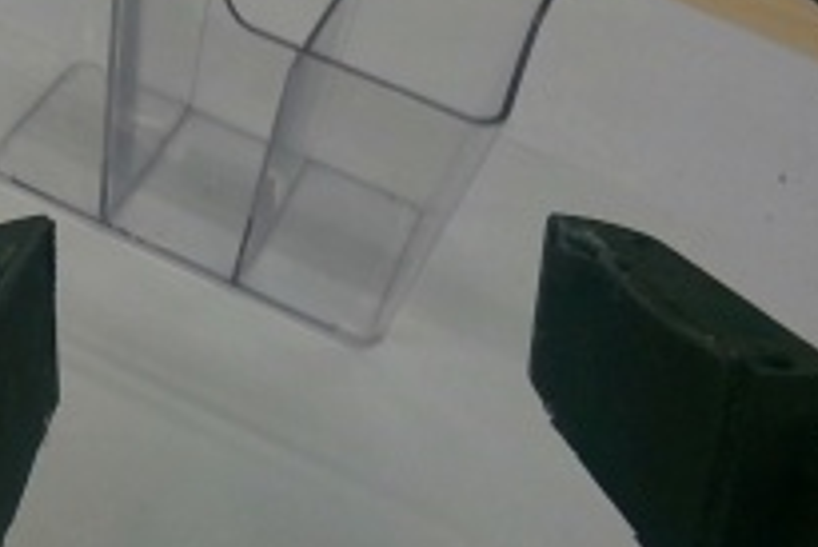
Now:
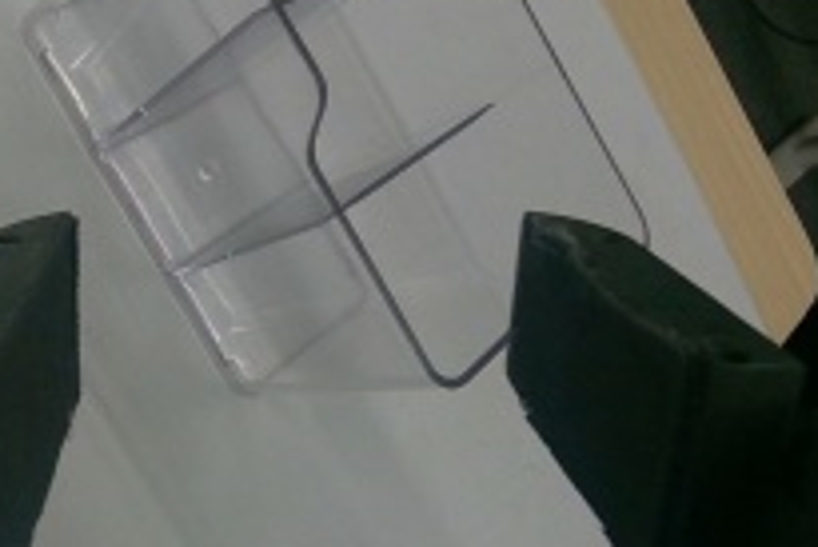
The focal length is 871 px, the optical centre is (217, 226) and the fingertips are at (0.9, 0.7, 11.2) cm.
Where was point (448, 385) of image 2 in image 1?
[486, 123]
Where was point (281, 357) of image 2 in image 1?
[376, 296]
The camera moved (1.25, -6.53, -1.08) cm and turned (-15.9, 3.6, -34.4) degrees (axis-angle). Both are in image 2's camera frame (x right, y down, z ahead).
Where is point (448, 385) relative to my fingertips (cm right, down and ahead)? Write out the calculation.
In image 1: (486, 123)
Lens distortion: small
Without the rotation = (486, 123) rotated by (15.9, -3.6, 34.4) degrees = (524, 48)
Parallax in y = 48 - 385 = -337 px
Pixels from centre = 48 - 226 = -178 px
Depth = (focal length * move down - pixels from centre * move ahead) / parallax = (871 * (-6.53) - (-178) * (-1.08)) / (-337) = (-5687.63 - 192.24) / (-337) = -5879.87 / (-337) = 17.4 cm
Right of the camera = (x - centre x) * depth / focal length = (448 - 217) * 17.4 / 871 = 4.6 cm
Down from the camera = (y - centre y) * depth / focal length = (385 - 226) * 17.4 / 871 = 3.2 cm
From the fingertips = (right, down, depth) - fingertips = (4.6, 3.2, 17.4) - (0.9, 0.7, 11.2) = (3.7, 2.5, 6.2) cm
Between the fingers? no
